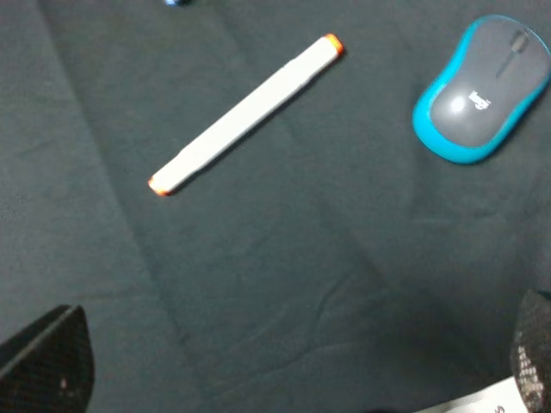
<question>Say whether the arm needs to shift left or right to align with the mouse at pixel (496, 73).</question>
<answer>right</answer>
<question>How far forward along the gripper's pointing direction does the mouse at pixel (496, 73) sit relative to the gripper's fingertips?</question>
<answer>21.4 cm</answer>
